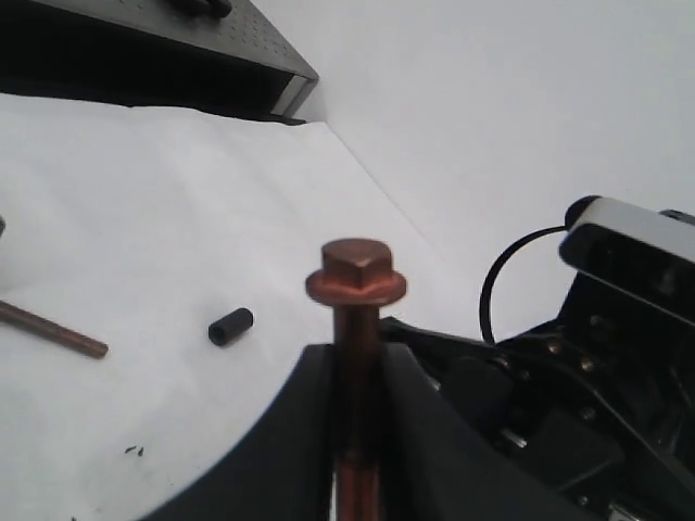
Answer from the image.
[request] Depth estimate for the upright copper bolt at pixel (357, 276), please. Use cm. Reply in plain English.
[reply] The distance from the camera to the upright copper bolt at pixel (357, 276) is 9.8cm.
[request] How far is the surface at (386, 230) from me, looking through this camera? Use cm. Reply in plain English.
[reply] From where the picture was taken, the surface at (386, 230) is about 73.0cm away.
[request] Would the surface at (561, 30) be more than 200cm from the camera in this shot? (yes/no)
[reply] No
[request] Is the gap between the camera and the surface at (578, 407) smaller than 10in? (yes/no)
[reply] Yes
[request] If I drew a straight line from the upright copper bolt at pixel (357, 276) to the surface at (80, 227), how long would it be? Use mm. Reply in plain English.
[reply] Measured point to point, the upright copper bolt at pixel (357, 276) and the surface at (80, 227) are 333mm apart.
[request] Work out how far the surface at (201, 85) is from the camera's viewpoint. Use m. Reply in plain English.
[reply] The surface at (201, 85) sits 0.652m from the camera.
